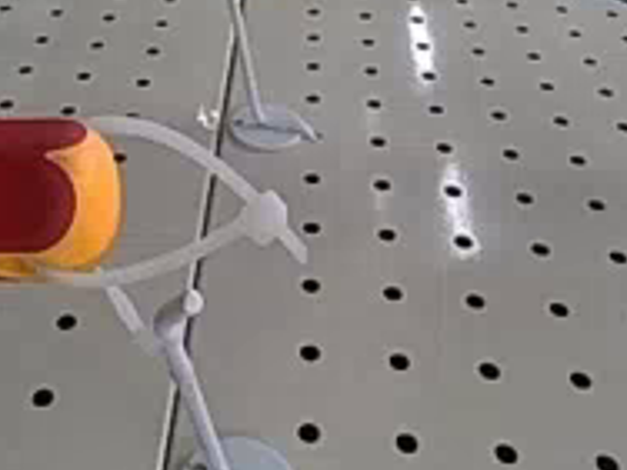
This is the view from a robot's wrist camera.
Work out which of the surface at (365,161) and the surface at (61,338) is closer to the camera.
the surface at (61,338)
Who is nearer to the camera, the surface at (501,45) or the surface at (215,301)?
the surface at (215,301)
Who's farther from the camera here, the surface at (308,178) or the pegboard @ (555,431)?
the surface at (308,178)
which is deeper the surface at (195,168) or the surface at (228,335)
the surface at (195,168)
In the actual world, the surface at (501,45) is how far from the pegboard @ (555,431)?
~23.4 cm
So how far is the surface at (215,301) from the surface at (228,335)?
~1.5 cm
